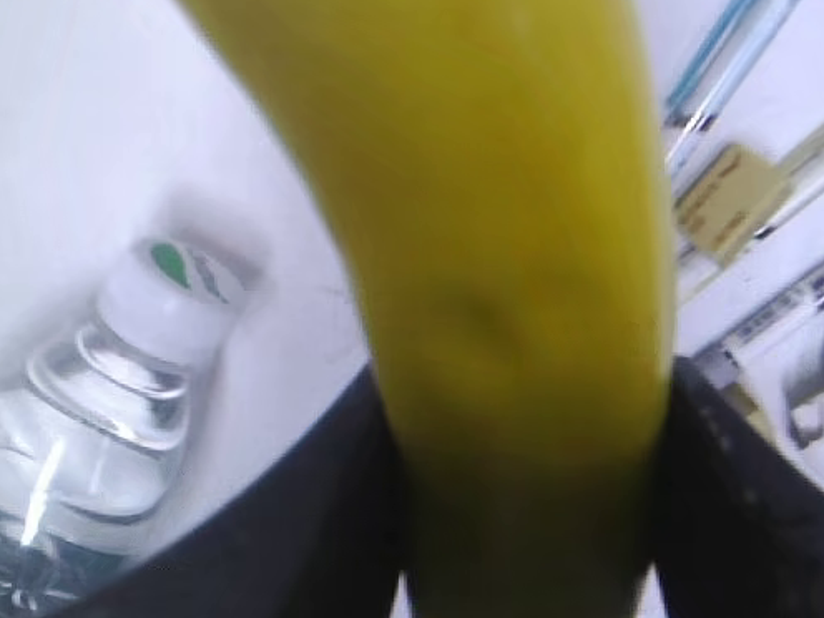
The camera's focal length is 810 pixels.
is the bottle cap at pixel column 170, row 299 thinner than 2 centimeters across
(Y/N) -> N.
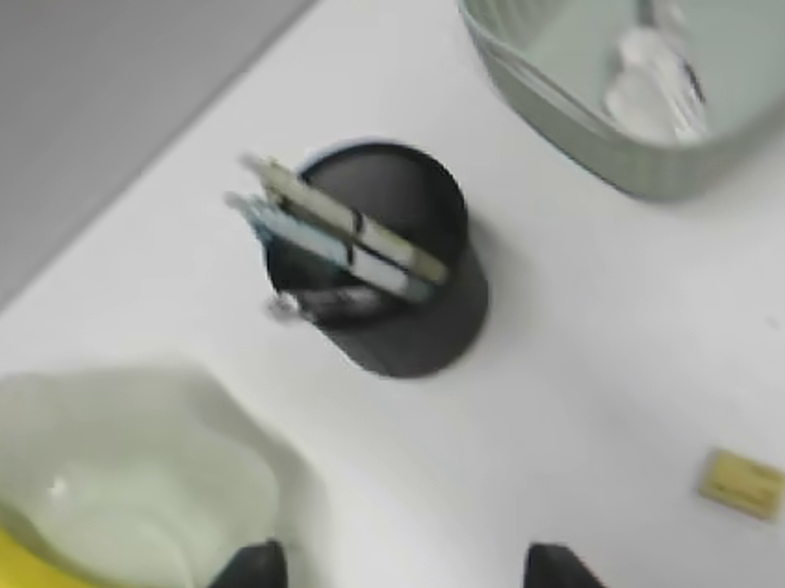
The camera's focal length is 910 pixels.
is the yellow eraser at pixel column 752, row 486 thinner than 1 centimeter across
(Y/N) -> N.
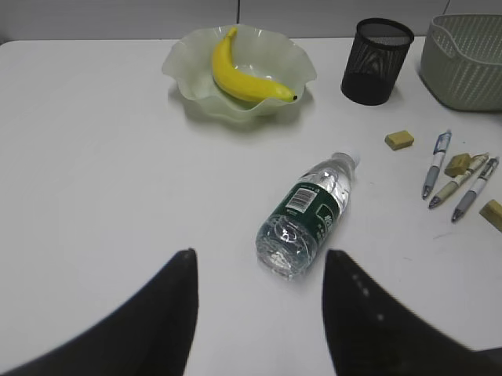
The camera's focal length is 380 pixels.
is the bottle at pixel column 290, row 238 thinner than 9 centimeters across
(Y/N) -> Y.
